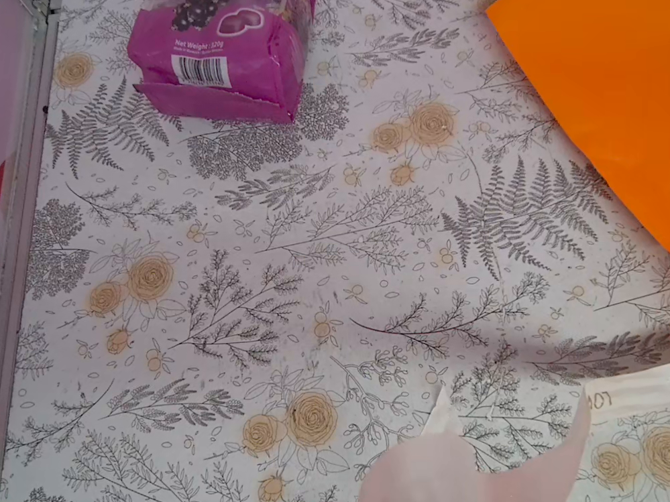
<question>what depth is the spot at pixel (322, 103) at</question>
<answer>444 millimeters.</answer>
<question>camera-to-spot at pixel (412, 139) minus camera-to-spot at pixel (595, 433)?</question>
<answer>Estimated 114 millimeters.</answer>
<question>Based on this photo, what's the distance between the spot at pixel (595, 433) and the spot at pixel (48, 281)?</question>
<answer>About 462 millimeters, straight-line.</answer>
<question>How far are the spot at pixel (412, 139) and the spot at pixel (471, 104) from each other?</question>
<answer>My estimate is 65 millimeters.</answer>
<question>Need depth of the spot at pixel (471, 104) from the camera.</question>
<answer>It's roughly 421 millimeters from the lens.</answer>
<question>Can you tell how far the spot at pixel (585, 164) is from the camera?</question>
<answer>Approximately 382 millimeters.</answer>
<question>Quick one: depth of the spot at pixel (426, 79)?</question>
<answer>Roughly 438 millimeters.</answer>
<question>i need the depth for the spot at pixel (48, 281)</question>
<answer>I'd estimate 413 millimeters.</answer>
